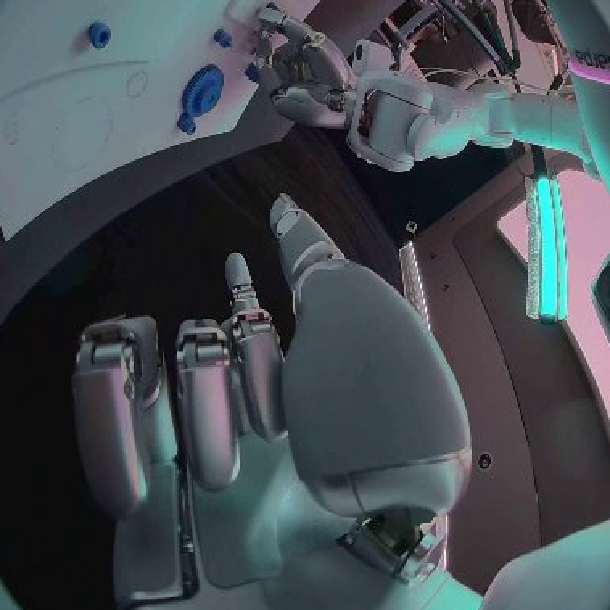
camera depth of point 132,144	0.17 meters.
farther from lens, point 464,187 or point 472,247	Point 464,187.
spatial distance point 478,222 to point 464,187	0.57 meters.
